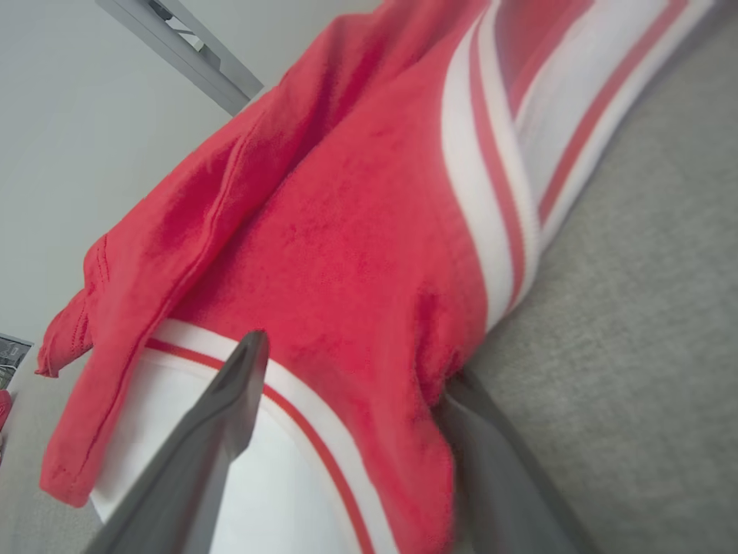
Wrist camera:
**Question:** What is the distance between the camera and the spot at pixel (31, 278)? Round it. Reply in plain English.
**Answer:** It's 81 cm away.

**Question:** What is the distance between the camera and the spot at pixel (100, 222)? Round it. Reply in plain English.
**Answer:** It's 71 cm away.

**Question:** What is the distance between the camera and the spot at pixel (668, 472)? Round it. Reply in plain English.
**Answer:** It's 7 cm away.

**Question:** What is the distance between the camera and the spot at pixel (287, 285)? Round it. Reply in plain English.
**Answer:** It's 12 cm away.

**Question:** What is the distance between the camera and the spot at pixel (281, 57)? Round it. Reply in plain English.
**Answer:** It's 53 cm away.

